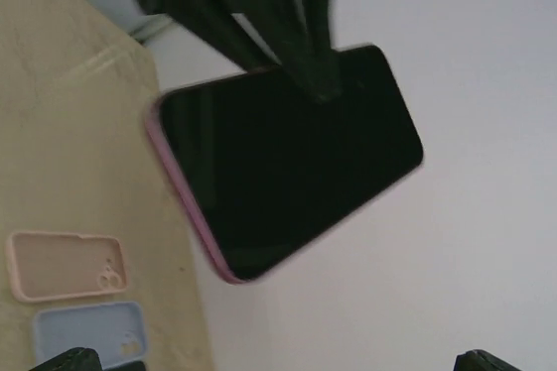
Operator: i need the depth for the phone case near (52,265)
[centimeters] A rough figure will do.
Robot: 43 centimeters
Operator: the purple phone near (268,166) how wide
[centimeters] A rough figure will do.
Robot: 7 centimeters
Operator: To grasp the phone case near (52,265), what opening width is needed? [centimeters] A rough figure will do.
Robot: 8 centimeters
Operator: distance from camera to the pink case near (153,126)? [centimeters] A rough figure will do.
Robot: 12 centimeters
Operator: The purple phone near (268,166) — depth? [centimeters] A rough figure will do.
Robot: 14 centimeters
